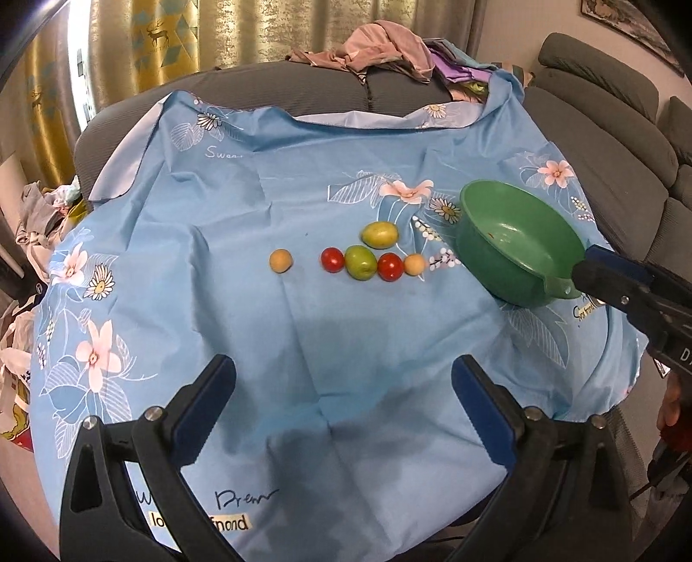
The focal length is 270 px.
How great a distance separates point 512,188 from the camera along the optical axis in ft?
1.12

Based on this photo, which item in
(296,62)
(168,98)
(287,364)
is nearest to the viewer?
(287,364)

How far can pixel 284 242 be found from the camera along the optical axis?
1.083 feet

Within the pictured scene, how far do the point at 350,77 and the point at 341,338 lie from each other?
2.105 feet

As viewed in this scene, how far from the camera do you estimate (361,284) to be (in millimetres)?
294

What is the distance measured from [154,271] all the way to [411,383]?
1.023ft

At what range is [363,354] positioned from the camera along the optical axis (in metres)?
0.24

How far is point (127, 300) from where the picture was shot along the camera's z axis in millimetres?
241

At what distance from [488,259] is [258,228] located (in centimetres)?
28.2

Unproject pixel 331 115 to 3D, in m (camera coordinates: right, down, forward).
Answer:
(-0.035, -0.393, 0.534)

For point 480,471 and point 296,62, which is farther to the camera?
point 296,62

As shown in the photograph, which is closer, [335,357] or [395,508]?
[395,508]

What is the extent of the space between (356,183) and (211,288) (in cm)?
25.0

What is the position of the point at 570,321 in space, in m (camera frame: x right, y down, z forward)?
(0.301, 0.053, 0.261)

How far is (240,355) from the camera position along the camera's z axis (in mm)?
226

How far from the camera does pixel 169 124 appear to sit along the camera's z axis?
0.38 metres

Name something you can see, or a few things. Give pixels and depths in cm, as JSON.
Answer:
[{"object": "yellow-green fruit", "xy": [379, 234], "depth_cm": 31.3}, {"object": "blue floral cloth", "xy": [260, 195], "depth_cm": 35.3}, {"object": "green fruit", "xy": [360, 263], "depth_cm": 28.2}, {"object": "tan ball", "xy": [281, 260], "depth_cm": 28.7}]

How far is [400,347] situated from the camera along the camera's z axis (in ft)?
0.81
